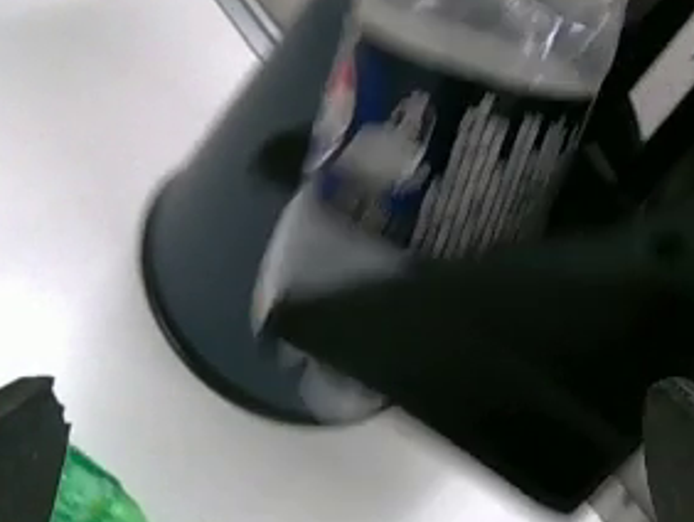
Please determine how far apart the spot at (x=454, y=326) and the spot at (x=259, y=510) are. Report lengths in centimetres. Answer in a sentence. Going straight from the spot at (x=454, y=326) to the spot at (x=259, y=510) covers 46.5 cm.
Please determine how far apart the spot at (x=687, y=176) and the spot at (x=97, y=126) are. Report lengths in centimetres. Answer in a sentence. Going straight from the spot at (x=687, y=176) to the spot at (x=97, y=126) covers 55.5 cm.
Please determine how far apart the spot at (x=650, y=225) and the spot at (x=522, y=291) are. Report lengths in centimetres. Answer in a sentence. Going straight from the spot at (x=650, y=225) to the spot at (x=522, y=291) covers 2.9 cm.
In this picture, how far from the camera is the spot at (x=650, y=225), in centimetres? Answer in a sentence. The spot at (x=650, y=225) appears at a camera distance of 18.9 cm.
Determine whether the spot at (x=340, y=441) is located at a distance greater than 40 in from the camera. no
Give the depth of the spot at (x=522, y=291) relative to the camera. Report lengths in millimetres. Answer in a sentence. The distance between the lens and the spot at (x=522, y=291) is 185 mm.
